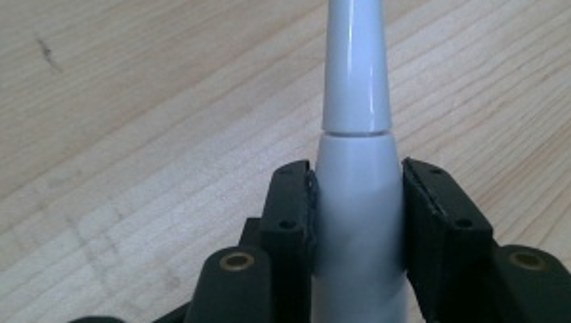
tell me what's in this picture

a smooth whitish tapered object sits between two black gripper jaws, with a light wood surface behind it.

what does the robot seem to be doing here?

it seems to be gripping a pale, tapered stick-like object.

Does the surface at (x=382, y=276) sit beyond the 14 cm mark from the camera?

No

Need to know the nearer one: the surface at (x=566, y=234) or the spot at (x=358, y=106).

The spot at (x=358, y=106)

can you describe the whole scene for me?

a black gripper comes in from the bottom with its jaws on either side of a smooth, pale grey-white object that narrows toward the top and has a seam around it. behind it is a light wood-grain surface with a few dark smudges on the left.

